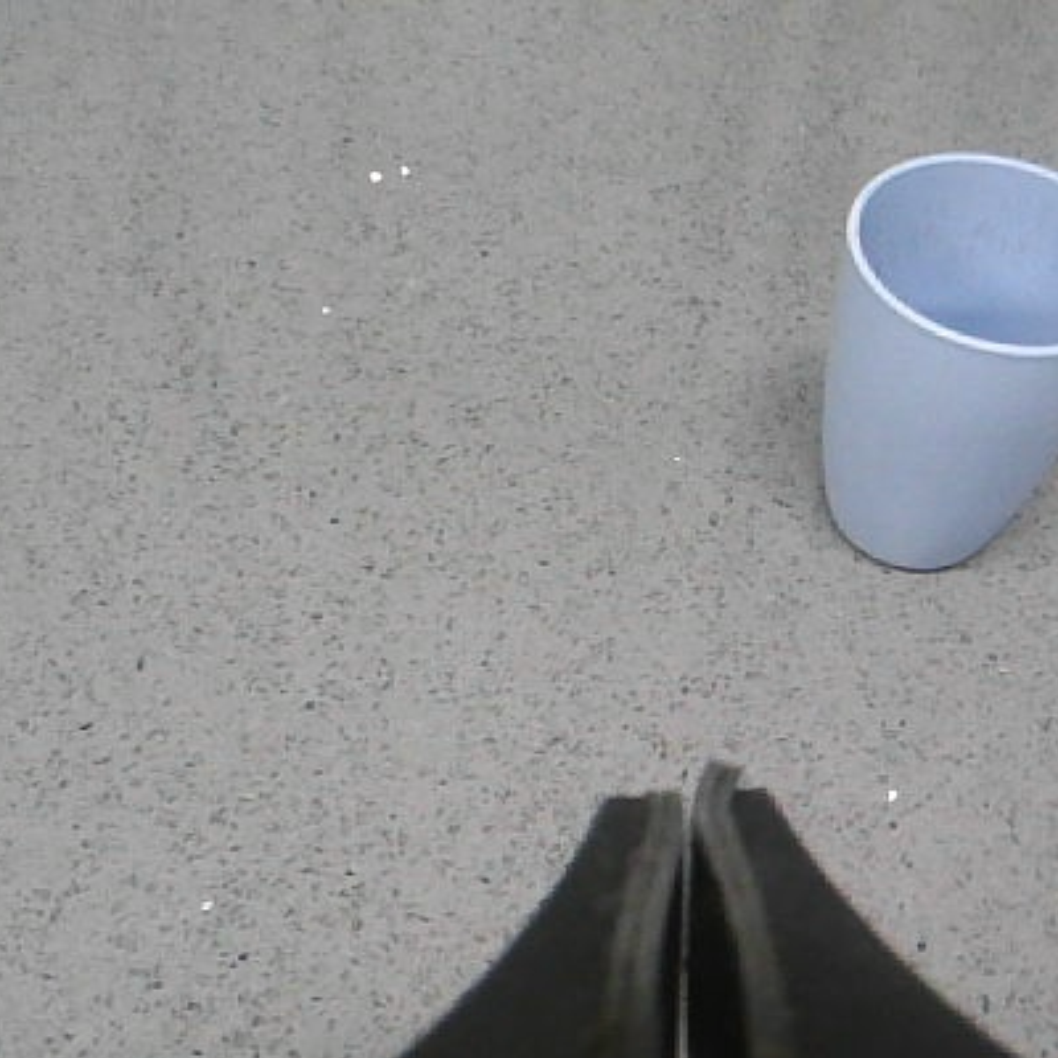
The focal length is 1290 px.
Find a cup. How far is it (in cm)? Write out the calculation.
Position in the image: (995, 284)
Edge pixels: (839, 528), (1049, 172)
Size in pixels = √((1049 − 839)² + (528 − 172)²) = 413 px
True size ≈ 11.7 cm
Distance from the camera = focal length × true size / size in pixels = 1290 × 11.7 / 413 = 36.5 cm
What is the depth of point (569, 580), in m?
0.389
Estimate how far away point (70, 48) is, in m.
0.526
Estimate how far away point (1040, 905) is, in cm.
33.9
